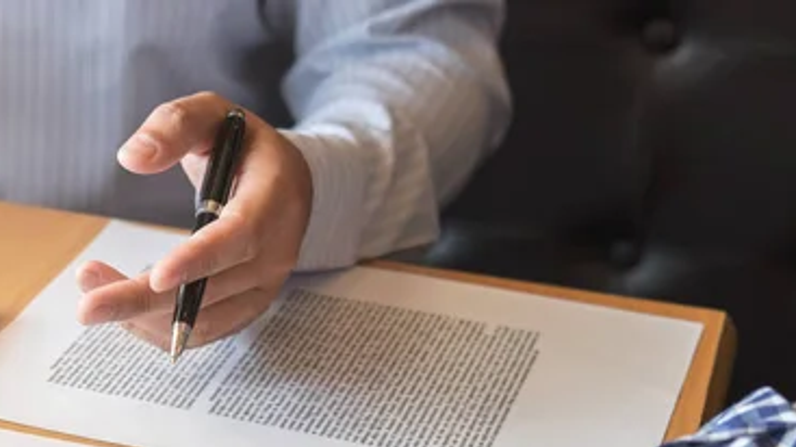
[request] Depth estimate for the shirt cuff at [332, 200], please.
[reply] 42.5 in
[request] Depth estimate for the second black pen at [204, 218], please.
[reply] 39.9 in
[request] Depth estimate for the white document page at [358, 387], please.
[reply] 38.9 in
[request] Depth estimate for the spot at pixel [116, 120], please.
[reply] 51.1 in
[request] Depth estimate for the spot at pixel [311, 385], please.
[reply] 39.0 in
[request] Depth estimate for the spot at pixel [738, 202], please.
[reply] 53.4 in
